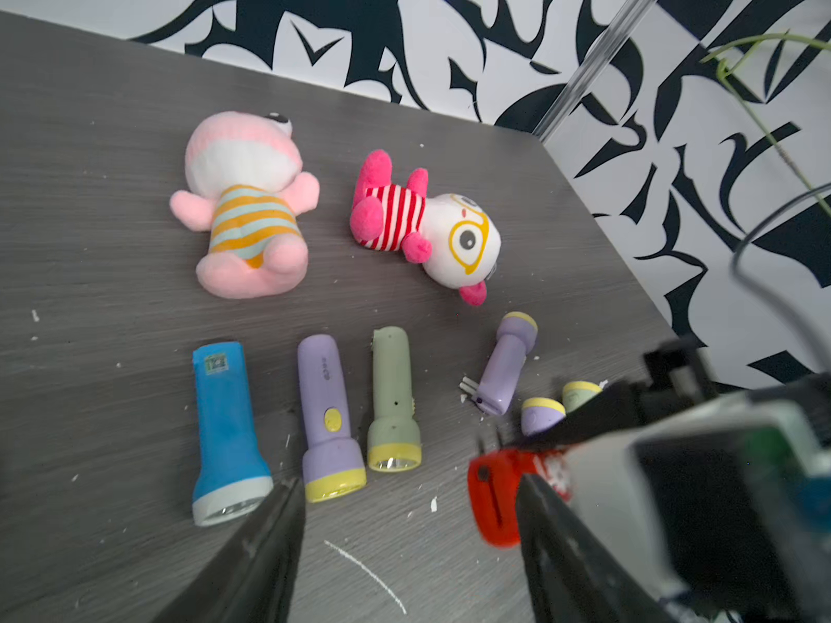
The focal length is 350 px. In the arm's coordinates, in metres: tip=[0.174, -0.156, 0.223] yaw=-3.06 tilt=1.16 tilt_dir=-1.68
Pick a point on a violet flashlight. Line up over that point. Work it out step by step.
Violet flashlight: pixel (325, 415)
Going straight down, the gripper lands at: (288, 549)
Offset right in the image ≈ 0.006 m
Offset up in the image ≈ 0.078 m
Image right, in the arm's axes = (cos(yaw), sin(yaw)) = (cos(-3.06), sin(-3.06)) = (-0.997, -0.082)
Image up, in the arm's axes = (-sin(yaw), cos(yaw)) = (0.082, -0.997)
Move = offset right * image right + offset up * image up = 0.006 * (-0.997, -0.082) + 0.078 * (0.082, -0.997) = (0.000, -0.078) m
Target = tip + move = (0.174, -0.156) + (0.000, -0.078) = (0.174, -0.234) m
Length of the move = sqrt(0.000^2 + (-0.078)^2) = 0.078 m
Lined up to begin with (within 0.02 m)? 0.078 >= 0.02, so no
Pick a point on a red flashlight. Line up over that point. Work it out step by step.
Red flashlight: pixel (492, 502)
Going straight down, the gripper lands at: (288, 549)
Offset right in the image ≈ 0.065 m
Offset up in the image ≈ 0.010 m
Image right, in the arm's axes = (cos(yaw), sin(yaw)) = (cos(-3.06), sin(-3.06)) = (-0.997, -0.082)
Image up, in the arm's axes = (-sin(yaw), cos(yaw)) = (0.082, -0.997)
Move = offset right * image right + offset up * image up = 0.065 * (-0.997, -0.082) + 0.010 * (0.082, -0.997) = (-0.064, -0.015) m
Target = tip + move = (0.174, -0.156) + (-0.064, -0.015) = (0.110, -0.171) m
Length of the move = sqrt((-0.064)^2 + (-0.015)^2) = 0.066 m
Lined up to begin with (within 0.02 m)? 0.066 >= 0.02, so no
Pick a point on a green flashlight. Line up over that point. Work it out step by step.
Green flashlight: pixel (393, 401)
Going straight down, the gripper lands at: (288, 549)
Offset right in the image ≈ 0.065 m
Offset up in the image ≈ 0.101 m
Image right, in the arm's axes = (cos(yaw), sin(yaw)) = (cos(-3.06), sin(-3.06)) = (-0.997, -0.082)
Image up, in the arm's axes = (-sin(yaw), cos(yaw)) = (0.082, -0.997)
Move = offset right * image right + offset up * image up = 0.065 * (-0.997, -0.082) + 0.101 * (0.082, -0.997) = (-0.057, -0.106) m
Target = tip + move = (0.174, -0.156) + (-0.057, -0.106) = (0.117, -0.262) m
Length of the move = sqrt((-0.057)^2 + (-0.106)^2) = 0.120 m
Lined up to begin with (within 0.02 m)? 0.120 >= 0.02, so no
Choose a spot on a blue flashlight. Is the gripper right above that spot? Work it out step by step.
Blue flashlight: pixel (226, 425)
Going straight down, the gripper lands at: (288, 549)
Offset right in the image ≈ -0.059 m
Offset up in the image ≈ 0.063 m
Image right, in the arm's axes = (cos(yaw), sin(yaw)) = (cos(-3.06), sin(-3.06)) = (-0.997, -0.082)
Image up, in the arm's axes = (-sin(yaw), cos(yaw)) = (0.082, -0.997)
Move = offset right * image right + offset up * image up = -0.059 * (-0.997, -0.082) + 0.063 * (0.082, -0.997) = (0.064, -0.058) m
Target = tip + move = (0.174, -0.156) + (0.064, -0.058) = (0.238, -0.214) m
Length of the move = sqrt(0.064^2 + (-0.058)^2) = 0.086 m
Lined up (within 0.02 m)? 0.086 >= 0.02, so no
